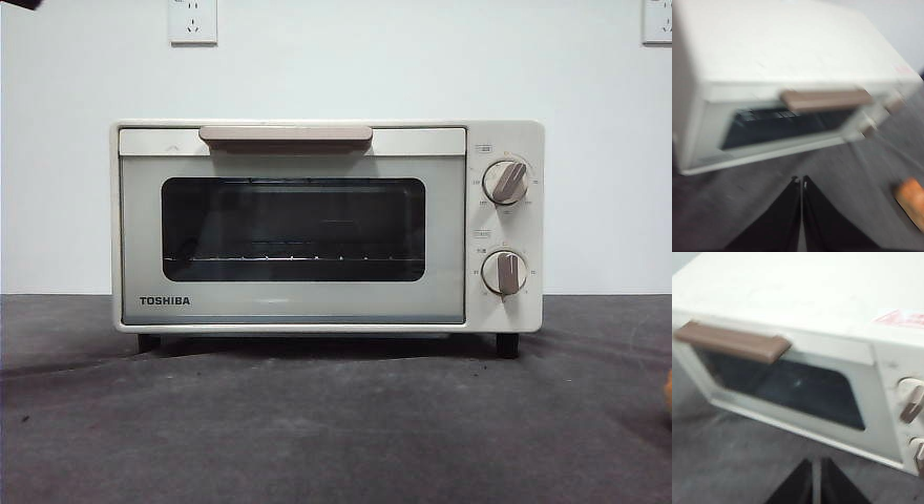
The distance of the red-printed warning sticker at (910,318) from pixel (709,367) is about 0.314 m.
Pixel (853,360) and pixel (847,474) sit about 0.180 m from each other.
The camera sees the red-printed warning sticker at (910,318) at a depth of 0.281 m.
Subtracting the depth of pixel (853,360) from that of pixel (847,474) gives 0.132 m.
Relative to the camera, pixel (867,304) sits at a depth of 0.311 m.
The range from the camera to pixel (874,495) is 0.414 m.
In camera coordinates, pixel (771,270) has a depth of 0.405 m.
